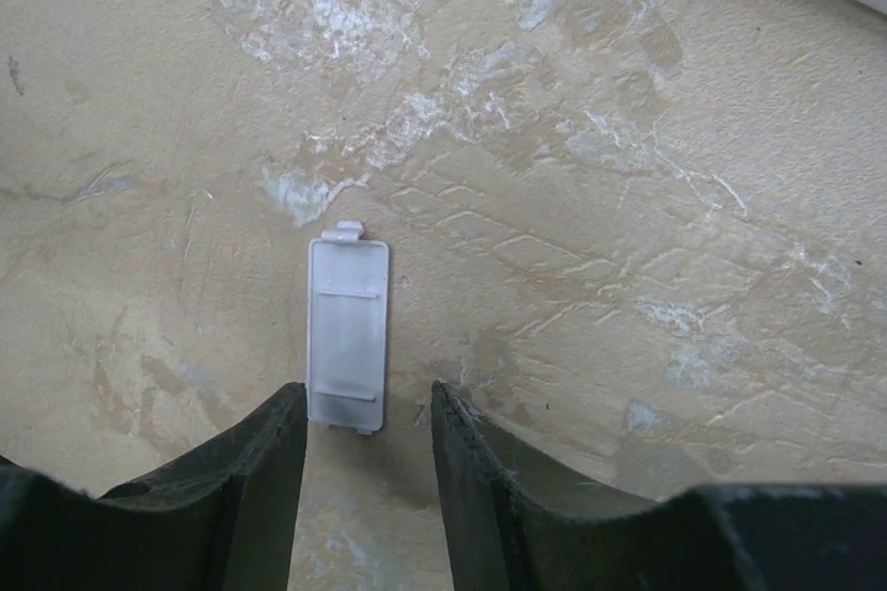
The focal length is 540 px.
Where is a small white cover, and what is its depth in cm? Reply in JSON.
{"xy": [348, 261], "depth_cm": 15.4}
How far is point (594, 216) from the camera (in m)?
0.13
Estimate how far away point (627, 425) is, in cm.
13.9
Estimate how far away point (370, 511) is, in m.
0.17
